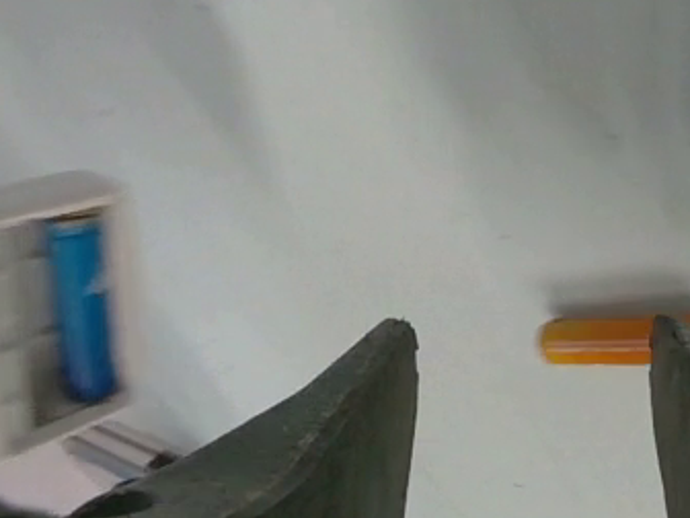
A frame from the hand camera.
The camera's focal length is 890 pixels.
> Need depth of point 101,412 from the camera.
Approximately 7.9in
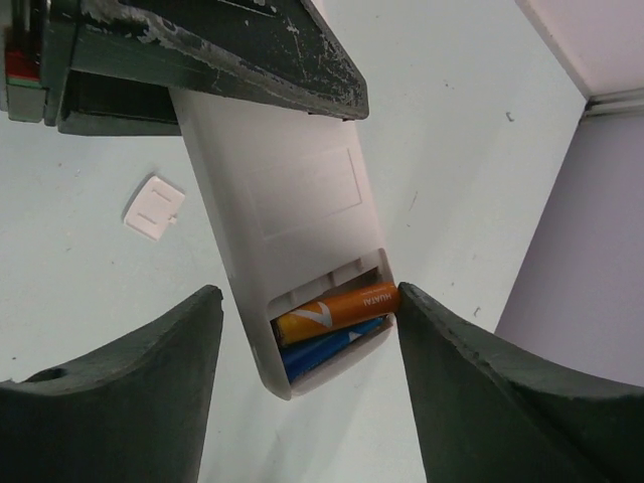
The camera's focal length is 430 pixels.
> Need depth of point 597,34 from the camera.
Approximately 24.6in
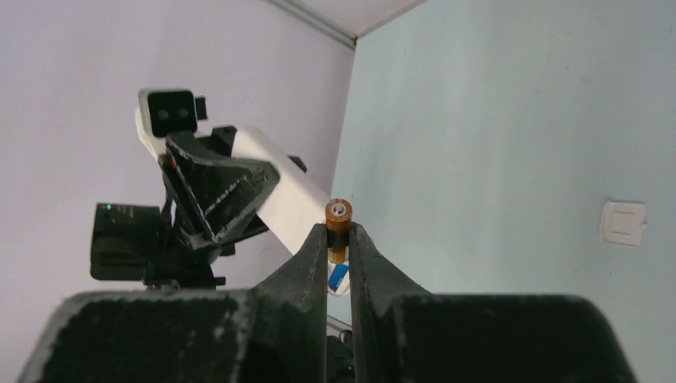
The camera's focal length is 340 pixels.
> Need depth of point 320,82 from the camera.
Approximately 36.8in
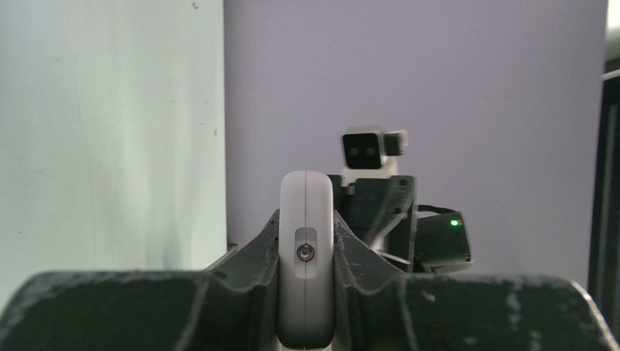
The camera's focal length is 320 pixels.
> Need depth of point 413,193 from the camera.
Approximately 11.2in
